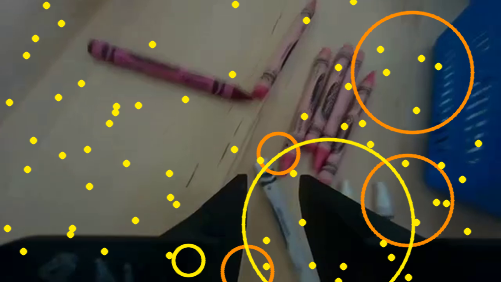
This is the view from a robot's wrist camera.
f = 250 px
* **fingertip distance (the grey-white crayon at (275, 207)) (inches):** 1
